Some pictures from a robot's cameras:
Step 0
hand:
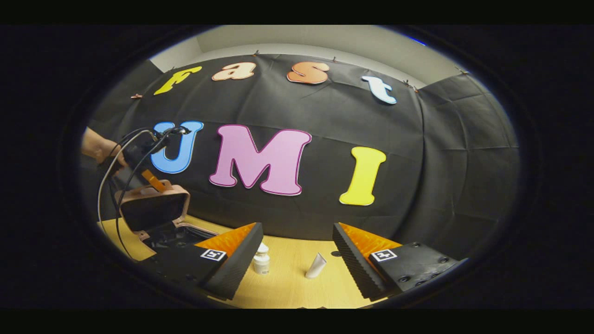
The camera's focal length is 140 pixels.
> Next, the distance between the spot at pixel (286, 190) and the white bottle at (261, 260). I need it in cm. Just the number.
30.9
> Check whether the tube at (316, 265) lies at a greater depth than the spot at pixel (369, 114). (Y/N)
N
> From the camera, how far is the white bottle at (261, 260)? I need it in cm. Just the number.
32.3
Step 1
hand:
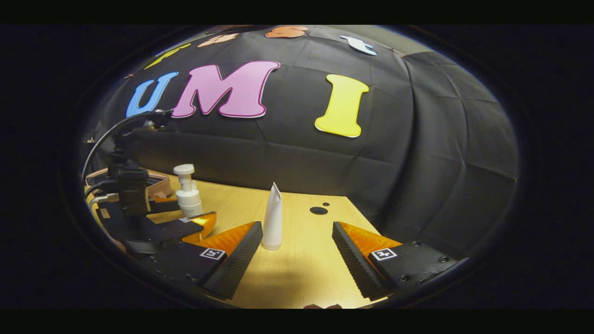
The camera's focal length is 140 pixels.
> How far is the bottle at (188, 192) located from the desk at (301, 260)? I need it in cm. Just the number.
26.9
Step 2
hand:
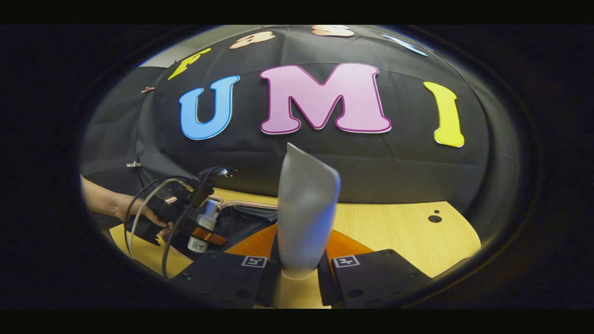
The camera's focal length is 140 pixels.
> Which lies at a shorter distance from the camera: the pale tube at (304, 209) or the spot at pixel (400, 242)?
pale tube at (304, 209)
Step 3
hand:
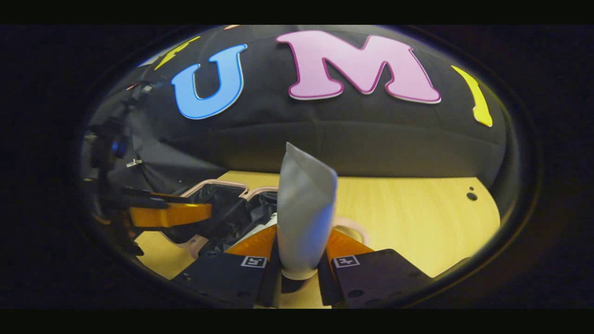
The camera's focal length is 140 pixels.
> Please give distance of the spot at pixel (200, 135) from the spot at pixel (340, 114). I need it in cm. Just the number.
51.0
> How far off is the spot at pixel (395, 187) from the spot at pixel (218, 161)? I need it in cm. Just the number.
71.2
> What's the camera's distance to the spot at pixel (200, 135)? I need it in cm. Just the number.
42.7
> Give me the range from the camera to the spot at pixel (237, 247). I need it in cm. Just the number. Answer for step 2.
8.7
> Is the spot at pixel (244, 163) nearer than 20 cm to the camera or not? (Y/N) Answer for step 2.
N
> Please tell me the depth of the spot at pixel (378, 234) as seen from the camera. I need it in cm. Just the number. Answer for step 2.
30.3
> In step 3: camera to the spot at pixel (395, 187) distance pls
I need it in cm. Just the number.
37.3
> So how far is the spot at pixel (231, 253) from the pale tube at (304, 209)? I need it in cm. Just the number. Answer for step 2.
6.0
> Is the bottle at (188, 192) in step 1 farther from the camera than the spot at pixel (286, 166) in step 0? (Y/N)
N
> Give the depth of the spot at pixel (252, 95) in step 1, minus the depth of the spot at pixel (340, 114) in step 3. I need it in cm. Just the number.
6.0
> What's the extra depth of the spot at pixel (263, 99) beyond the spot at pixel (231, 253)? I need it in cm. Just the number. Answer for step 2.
27.9
